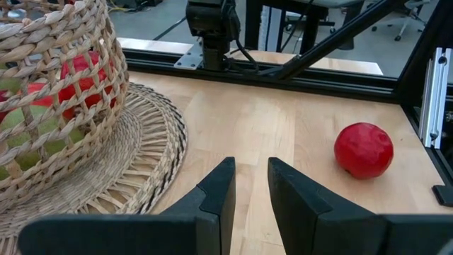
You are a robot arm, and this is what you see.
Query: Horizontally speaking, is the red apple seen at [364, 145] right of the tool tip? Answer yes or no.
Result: yes
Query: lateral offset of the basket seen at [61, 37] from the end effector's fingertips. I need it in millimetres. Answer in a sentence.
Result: To be in line with the basket seen at [61, 37], the fingertips should slide 144 mm left.
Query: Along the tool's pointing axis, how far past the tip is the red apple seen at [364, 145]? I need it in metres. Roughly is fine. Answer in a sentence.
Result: Only counting the approach direction, the red apple seen at [364, 145] is forward of the fingertip plane by 0.14 m.
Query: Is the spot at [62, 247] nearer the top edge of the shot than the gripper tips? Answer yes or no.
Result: No.
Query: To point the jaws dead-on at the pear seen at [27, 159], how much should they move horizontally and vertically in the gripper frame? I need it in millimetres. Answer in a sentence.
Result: To line the gripper up with the pear seen at [27, 159] in its own frame, it should move 182 mm left and 35 mm down.
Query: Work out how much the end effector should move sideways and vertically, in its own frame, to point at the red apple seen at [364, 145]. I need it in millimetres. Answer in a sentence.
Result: Aligning the claw with the red apple seen at [364, 145] in gripper coordinates takes 146 mm right and 51 mm down.
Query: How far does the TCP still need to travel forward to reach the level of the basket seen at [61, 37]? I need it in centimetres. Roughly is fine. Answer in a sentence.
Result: Depth-wise, along the approach, the basket seen at [61, 37] lies in front of the fingers by 10 cm.
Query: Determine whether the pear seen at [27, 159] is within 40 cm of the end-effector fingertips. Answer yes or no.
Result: yes
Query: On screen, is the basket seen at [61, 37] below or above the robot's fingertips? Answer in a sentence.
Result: In the photo, the basket seen at [61, 37] is above the robot's fingertips.
